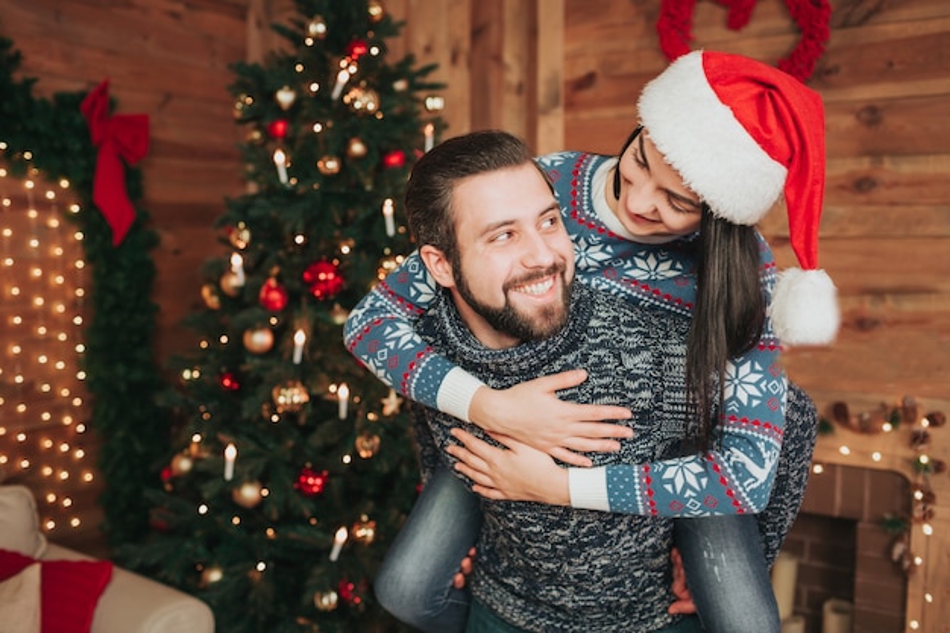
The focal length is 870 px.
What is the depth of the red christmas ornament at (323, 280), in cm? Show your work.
Endpoints: (314, 262), (332, 298)
Physical size ~ 11.9 cm
Size in the image = sqrt((332 - 314)**2 + (298 - 262)**2) = 40 px
Distance from the camera = focal length * physical size / size in the image = 870 * 11.9 / 40 = 258.8 cm
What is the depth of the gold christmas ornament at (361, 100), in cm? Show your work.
Endpoints: (343, 97), (379, 105)
Physical size ~ 11.4 cm
Size in the image = sqrt((379 - 343)**2 + (105 - 97)**2) = 37 px
Distance from the camera = focal length * physical size / size in the image = 870 * 11.4 / 37 = 268.1 cm
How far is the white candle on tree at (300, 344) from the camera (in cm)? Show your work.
Endpoints: (300, 328), (298, 364)
Physical size ~ 10.5 cm
Size in the image = sqrt((300 - 298)**2 + (364 - 328)**2) = 36 px
Distance from the camera = focal length * physical size / size in the image = 870 * 10.5 / 36 = 253.8 cm
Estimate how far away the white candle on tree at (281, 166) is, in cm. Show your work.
Endpoints: (276, 148), (286, 185)
Physical size ~ 11.4 cm
Size in the image = sqrt((286 - 276)**2 + (185 - 148)**2) = 38 px
Distance from the camera = focal length * physical size / size in the image = 870 * 11.4 / 38 = 261.0 cm
